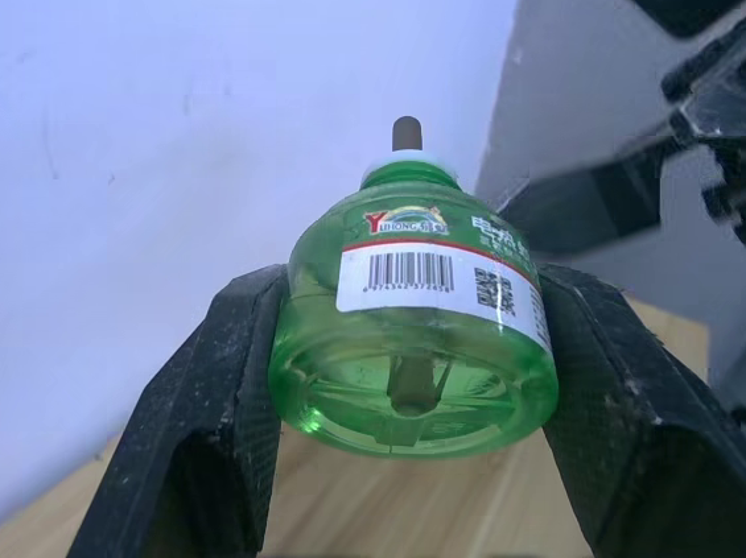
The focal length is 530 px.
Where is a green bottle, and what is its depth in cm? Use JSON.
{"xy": [411, 354], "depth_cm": 6.7}
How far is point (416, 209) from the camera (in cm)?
7.9
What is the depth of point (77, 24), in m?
0.23
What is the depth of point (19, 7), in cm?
21.3
